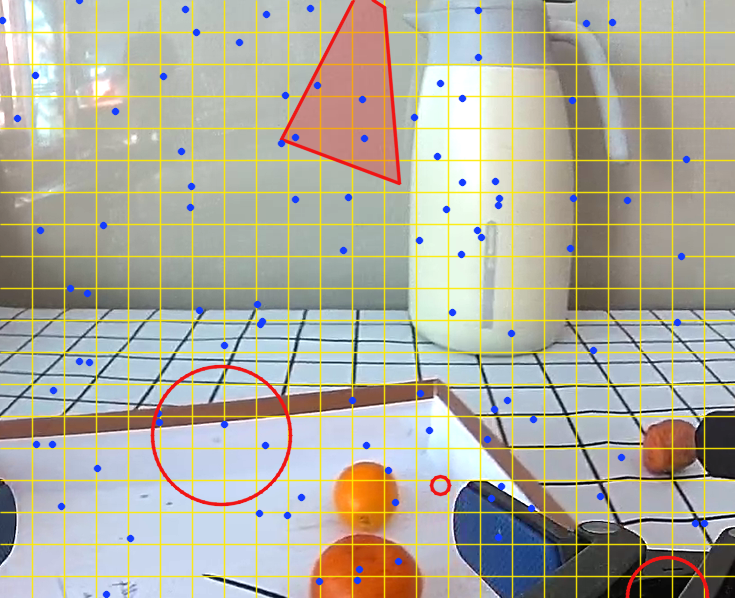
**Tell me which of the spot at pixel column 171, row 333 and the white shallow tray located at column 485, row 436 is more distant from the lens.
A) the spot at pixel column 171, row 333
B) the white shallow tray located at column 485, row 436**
A) the spot at pixel column 171, row 333

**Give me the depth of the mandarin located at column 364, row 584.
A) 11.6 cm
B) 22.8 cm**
B) 22.8 cm

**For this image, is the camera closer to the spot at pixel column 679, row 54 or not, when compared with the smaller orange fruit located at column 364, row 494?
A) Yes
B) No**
B) No

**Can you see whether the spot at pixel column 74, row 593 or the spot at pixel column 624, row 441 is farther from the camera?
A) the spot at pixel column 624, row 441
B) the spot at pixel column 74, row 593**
A) the spot at pixel column 624, row 441

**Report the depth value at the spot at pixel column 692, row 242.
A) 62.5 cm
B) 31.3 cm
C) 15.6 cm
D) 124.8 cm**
A) 62.5 cm

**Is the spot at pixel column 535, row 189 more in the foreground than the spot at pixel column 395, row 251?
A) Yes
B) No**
A) Yes

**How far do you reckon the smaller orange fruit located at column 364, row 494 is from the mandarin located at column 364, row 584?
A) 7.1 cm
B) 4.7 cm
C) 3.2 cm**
A) 7.1 cm

